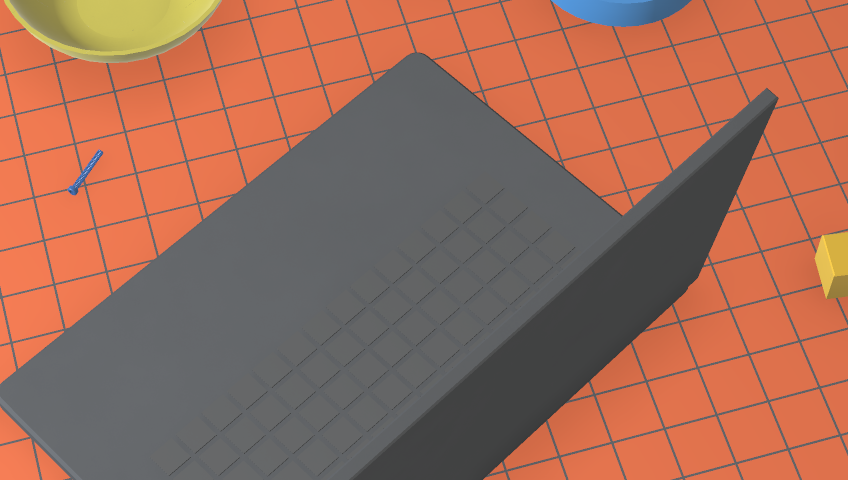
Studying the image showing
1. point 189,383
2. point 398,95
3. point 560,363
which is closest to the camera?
point 560,363

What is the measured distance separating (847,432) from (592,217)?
0.629 ft

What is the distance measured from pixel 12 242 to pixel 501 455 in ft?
1.046

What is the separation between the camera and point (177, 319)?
48.06 inches

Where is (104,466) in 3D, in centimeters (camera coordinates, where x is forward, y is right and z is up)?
(117.4, -17.4, -12.4)

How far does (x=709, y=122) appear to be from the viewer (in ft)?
4.283

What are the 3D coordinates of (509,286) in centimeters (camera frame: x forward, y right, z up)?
(123.1, 4.9, -2.7)

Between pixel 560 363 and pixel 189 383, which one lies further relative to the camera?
pixel 189 383

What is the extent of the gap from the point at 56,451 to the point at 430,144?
288mm

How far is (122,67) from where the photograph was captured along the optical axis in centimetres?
132.5

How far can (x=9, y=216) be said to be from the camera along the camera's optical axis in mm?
1269

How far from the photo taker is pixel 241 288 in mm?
1231

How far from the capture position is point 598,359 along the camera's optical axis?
3.893ft

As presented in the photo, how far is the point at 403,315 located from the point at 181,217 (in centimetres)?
15.1

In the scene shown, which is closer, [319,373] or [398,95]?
[319,373]

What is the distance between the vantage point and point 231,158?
1291mm

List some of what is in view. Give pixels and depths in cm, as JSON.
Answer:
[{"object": "bolt", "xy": [85, 173], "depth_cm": 128.0}]

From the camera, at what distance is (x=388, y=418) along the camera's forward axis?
1.189 meters
